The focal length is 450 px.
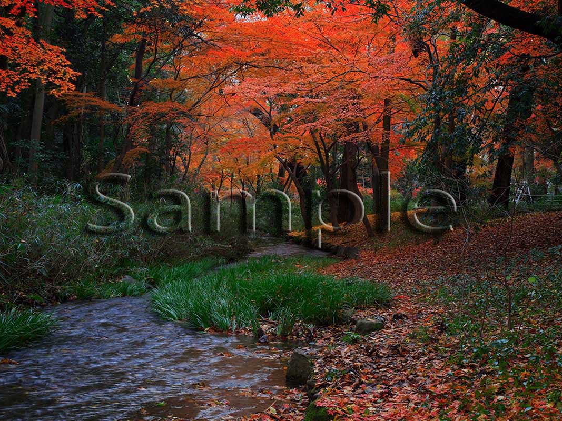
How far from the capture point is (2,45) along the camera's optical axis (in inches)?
391

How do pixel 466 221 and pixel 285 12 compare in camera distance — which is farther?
pixel 285 12

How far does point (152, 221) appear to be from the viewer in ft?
41.1

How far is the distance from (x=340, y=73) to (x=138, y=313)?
7.83 m

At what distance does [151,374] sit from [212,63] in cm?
1328

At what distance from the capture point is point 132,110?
1432 cm

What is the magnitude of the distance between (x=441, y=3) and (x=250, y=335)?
790 centimetres

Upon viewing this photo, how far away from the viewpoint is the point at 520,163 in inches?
739

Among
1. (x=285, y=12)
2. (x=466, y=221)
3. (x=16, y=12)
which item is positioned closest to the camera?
(x=466, y=221)

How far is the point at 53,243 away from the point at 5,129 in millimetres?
9133

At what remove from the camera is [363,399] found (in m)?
4.01

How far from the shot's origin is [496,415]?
10.2 feet

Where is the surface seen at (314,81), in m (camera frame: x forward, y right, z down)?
(12.79, 0.96, -3.68)

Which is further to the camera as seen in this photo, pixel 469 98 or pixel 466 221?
pixel 469 98

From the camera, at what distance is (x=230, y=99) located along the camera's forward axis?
18081 mm

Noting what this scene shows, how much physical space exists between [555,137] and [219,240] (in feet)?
33.2

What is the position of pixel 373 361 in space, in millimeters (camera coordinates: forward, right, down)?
(5093, 1045, 1714)

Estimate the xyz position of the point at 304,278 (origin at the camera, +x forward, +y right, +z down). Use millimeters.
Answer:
(8334, 440, 1263)

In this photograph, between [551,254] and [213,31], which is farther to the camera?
[213,31]

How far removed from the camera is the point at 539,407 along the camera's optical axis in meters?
3.08

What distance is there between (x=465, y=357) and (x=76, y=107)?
14474 mm

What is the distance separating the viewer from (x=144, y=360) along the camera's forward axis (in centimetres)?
568

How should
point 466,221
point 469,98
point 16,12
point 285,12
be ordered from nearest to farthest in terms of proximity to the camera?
1. point 466,221
2. point 469,98
3. point 16,12
4. point 285,12
